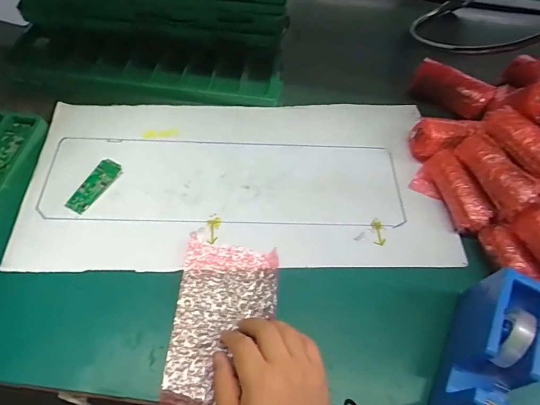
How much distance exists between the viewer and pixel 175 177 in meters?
0.473

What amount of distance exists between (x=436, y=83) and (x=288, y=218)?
313 mm

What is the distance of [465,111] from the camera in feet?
1.874

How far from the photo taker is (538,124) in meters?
0.437

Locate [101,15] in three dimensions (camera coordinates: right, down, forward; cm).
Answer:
(-24.5, -27.1, 56.3)

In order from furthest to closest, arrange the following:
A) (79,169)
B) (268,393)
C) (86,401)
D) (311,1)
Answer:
(311,1) > (79,169) > (86,401) > (268,393)

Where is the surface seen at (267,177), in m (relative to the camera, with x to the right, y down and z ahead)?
(-0.003, -0.031, 0.486)

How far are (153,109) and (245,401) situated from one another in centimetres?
39.1

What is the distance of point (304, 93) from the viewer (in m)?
0.614

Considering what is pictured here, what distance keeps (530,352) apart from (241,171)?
338 mm

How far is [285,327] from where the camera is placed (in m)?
0.354

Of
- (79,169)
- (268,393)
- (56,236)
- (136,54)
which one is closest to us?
(268,393)

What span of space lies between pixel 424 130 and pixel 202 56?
1.126 feet

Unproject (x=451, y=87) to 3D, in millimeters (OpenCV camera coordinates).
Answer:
(258, -163, 561)

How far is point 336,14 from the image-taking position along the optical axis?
2.369 ft

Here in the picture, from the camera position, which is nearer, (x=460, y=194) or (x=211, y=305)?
(x=211, y=305)

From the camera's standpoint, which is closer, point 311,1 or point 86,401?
point 86,401

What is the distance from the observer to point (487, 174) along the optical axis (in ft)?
1.445

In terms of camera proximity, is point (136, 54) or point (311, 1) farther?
point (311, 1)

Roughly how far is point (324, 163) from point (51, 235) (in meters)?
0.331

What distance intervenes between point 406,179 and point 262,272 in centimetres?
22.5

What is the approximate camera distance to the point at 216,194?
1.530 feet

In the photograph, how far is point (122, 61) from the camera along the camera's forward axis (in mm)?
567
